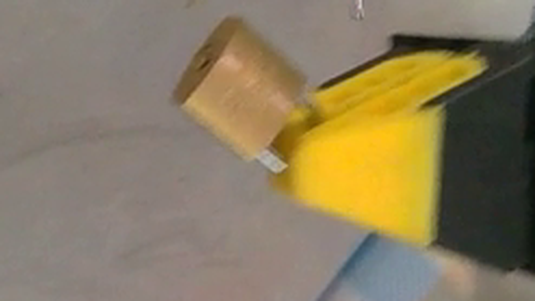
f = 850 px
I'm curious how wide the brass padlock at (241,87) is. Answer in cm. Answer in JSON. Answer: {"result_cm": 2.7}
